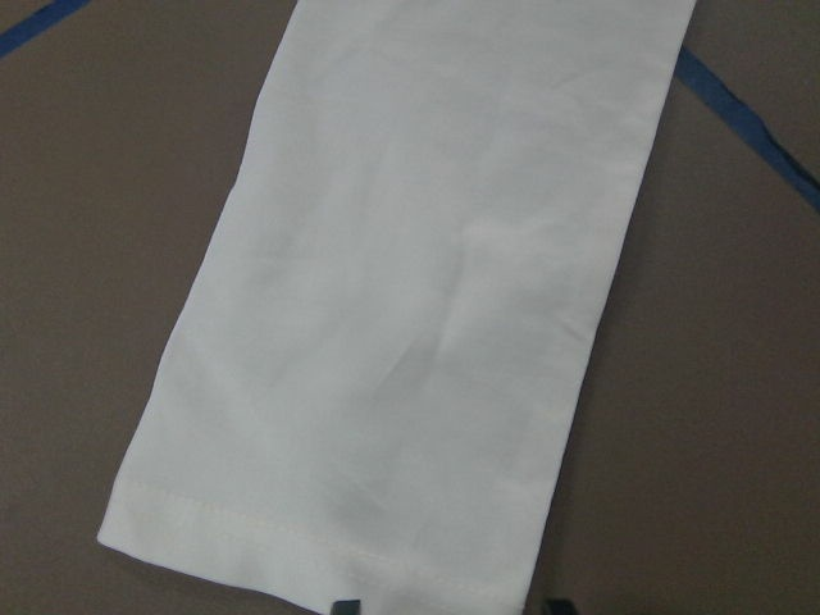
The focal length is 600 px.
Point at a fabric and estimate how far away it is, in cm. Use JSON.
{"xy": [351, 436], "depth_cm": 17.0}
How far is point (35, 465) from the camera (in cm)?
18.0
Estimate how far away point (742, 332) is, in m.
0.173
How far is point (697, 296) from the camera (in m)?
0.177
